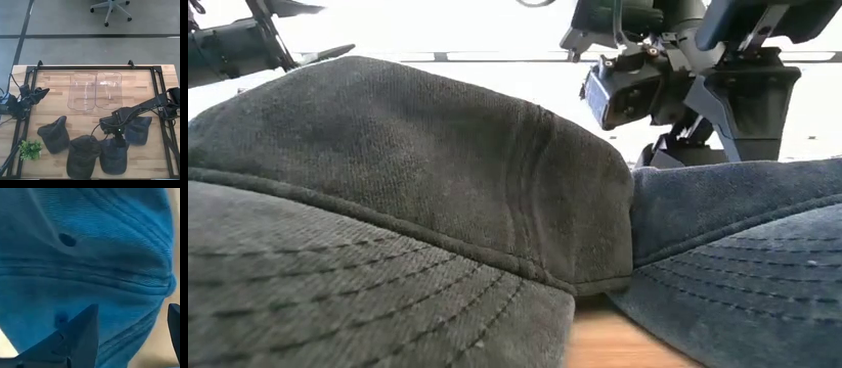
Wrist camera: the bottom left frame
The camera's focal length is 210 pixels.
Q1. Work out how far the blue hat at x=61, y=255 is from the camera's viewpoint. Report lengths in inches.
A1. 5.1 inches

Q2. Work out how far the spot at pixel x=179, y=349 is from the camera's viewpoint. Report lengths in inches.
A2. 3.4 inches

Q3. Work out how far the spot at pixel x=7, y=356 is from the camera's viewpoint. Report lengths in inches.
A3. 10.8 inches

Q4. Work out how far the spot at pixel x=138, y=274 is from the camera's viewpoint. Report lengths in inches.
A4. 4.6 inches

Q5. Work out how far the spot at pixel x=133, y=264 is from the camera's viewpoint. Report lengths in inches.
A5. 4.6 inches

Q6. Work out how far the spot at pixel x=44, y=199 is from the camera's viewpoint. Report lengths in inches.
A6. 4.7 inches

